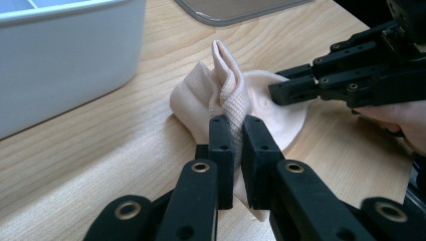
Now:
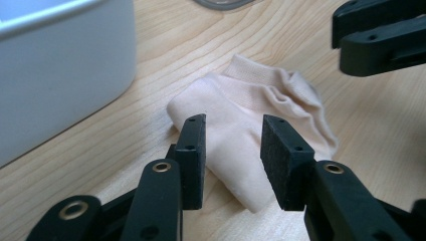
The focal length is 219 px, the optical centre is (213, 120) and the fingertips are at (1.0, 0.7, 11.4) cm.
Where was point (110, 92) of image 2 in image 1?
[114, 81]
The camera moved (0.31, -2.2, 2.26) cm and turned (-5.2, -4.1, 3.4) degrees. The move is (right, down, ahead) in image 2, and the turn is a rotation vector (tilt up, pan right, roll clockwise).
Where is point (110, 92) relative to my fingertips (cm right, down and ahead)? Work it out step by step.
In image 1: (114, 81)
Lens distortion: small
Corrected for the turn = (114, 81) rotated by (5.2, 4.1, -3.4) degrees = (128, 67)
Disparity in y = 67 - 92 = -25 px
Pixels from centre = 67 - 120 = -53 px
Depth = (focal length × move down - pixels from centre × move ahead) / disparity = (219 × (-2.2) - (-53) × 2.26) / (-25) = (-481.8 - (-119.78)) / (-25) = -362.02 / (-25) = 14.5 cm
Right of the camera = (x - centre x) × depth / focal length = (110 - 213) × 14.5 / 219 = -6.8 cm
Down from the camera = (y - centre y) × depth / focal length = (92 - 120) × 14.5 / 219 = -1.9 cm
From the fingertips = (right, down, depth) - fingertips = (-6.8, -1.9, 14.5) - (1.0, 0.7, 11.4) = (-7.8, -2.6, 3.1) cm
Between the fingers? no
